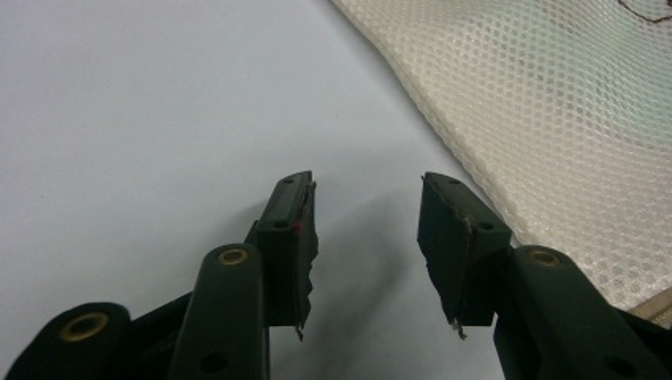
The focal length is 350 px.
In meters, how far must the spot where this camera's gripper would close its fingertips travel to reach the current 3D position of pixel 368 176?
0.022

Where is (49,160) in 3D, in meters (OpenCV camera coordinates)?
(-0.107, -0.011, 0.128)

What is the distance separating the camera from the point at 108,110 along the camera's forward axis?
0.139 meters

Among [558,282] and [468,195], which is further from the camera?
[468,195]

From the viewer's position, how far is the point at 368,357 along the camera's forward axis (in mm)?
105

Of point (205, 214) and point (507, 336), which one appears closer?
point (507, 336)

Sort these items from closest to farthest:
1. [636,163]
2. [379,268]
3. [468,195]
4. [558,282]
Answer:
[558,282], [468,195], [379,268], [636,163]

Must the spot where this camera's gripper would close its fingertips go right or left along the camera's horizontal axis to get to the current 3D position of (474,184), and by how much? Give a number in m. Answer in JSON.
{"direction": "right", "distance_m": 0.043}

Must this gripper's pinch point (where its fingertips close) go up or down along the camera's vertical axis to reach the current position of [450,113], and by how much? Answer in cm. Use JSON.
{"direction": "up", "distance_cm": 3.3}

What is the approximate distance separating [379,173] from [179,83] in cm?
9.4

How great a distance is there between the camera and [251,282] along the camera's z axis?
0.206 ft

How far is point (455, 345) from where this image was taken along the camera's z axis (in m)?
0.108

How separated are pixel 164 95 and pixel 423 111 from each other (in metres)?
0.109

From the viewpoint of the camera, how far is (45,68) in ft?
0.481

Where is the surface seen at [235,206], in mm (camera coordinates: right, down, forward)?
(-36, 6, 124)

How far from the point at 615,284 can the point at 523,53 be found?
103 mm

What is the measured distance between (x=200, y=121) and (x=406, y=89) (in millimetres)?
87

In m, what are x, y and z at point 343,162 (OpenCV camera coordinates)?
(0.003, -0.011, 0.134)

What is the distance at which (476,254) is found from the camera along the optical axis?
0.071 meters

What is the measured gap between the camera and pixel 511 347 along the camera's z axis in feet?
0.219

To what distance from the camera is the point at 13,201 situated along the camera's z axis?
12.0 centimetres

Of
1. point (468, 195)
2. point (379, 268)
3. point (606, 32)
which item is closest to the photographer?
point (468, 195)

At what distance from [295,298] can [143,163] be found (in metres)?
0.091

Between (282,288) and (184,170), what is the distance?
77 millimetres

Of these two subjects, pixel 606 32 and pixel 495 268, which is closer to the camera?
pixel 495 268

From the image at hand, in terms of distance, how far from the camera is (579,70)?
154 mm

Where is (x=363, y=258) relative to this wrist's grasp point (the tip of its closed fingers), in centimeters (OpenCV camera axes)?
(0.0, 2.2, 0.7)
